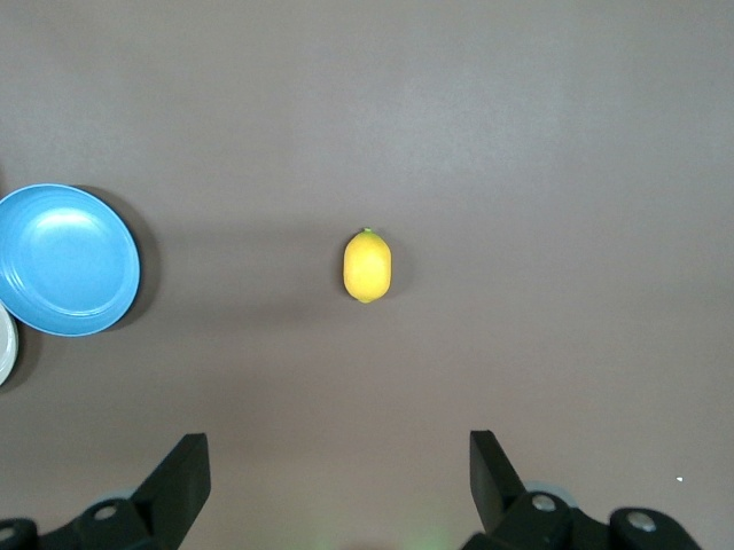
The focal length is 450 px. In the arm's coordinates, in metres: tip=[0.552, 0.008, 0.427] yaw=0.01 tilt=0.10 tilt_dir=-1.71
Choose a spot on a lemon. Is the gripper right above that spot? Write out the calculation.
Lemon: at (368, 258)
Spot straight below the gripper: (362, 260)
Gap right in the image ~ 0.008 m
Gap up in the image ~ 0.002 m
Image right, in the arm's axes = (cos(yaw), sin(yaw)) = (cos(0.01), sin(0.01)) = (1.000, 0.010)
Image up, in the arm's axes = (-sin(yaw), cos(yaw)) = (-0.010, 1.000)
Move = gap right * image right + gap up * image up = 0.008 * (1.000, 0.010) + 0.002 * (-0.010, 1.000) = (0.008, 0.002) m
New position = tip + move = (0.552, 0.008) + (0.008, 0.002) = (0.560, 0.010) m
Length of the move = sqrt(0.008**2 + 0.002**2) = 0.008 m
Lined up (within 0.02 m)? 0.008 < 0.02, so yes
